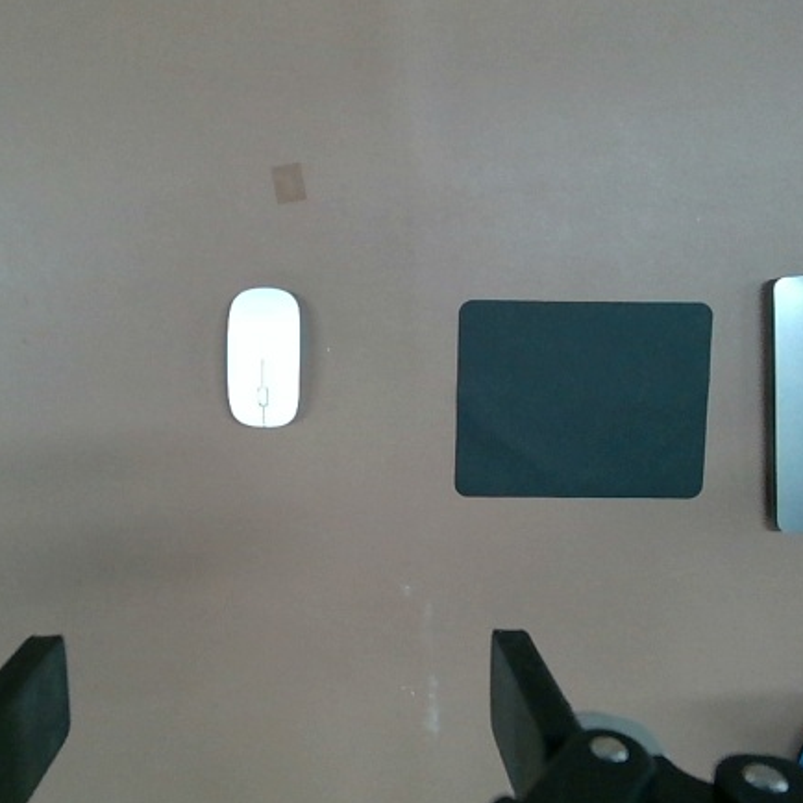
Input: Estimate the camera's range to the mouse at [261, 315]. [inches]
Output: That's 22.8 in.
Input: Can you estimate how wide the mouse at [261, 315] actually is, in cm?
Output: It's about 6.0 cm across.
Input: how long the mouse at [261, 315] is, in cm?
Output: 11.3 cm.
